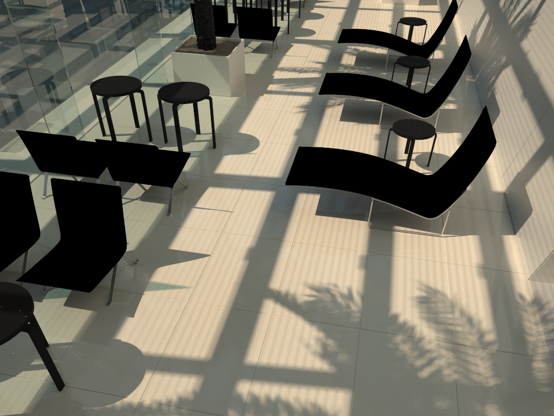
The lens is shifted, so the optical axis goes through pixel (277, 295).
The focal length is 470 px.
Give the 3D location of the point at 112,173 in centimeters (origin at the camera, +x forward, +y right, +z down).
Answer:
(543, -190, -141)

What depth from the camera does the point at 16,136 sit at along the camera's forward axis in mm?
5654

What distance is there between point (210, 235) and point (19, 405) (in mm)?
2546

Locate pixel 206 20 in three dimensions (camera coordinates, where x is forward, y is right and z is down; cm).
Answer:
(773, -116, -450)

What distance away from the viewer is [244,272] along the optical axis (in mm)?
4838

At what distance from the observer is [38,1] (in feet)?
16.8

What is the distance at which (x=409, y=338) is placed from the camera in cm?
422

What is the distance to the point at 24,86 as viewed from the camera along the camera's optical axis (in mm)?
5662

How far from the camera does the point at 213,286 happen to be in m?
4.68

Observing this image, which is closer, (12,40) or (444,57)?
(12,40)

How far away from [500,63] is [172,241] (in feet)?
20.6

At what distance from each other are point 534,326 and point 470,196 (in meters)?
2.20

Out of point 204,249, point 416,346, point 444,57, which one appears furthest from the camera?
point 444,57

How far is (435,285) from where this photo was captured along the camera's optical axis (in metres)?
4.73

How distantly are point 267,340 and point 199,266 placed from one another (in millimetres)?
1240

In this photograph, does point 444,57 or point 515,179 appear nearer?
point 515,179

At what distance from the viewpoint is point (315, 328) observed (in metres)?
4.29

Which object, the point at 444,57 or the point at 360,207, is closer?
the point at 360,207

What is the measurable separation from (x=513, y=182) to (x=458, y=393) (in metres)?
3.31

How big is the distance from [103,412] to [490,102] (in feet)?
24.3

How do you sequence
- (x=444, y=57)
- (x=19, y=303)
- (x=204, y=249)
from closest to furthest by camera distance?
(x=19, y=303)
(x=204, y=249)
(x=444, y=57)

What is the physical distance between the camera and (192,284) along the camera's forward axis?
4.69 meters

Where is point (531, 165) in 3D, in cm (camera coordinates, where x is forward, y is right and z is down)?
(551, 297, -152)
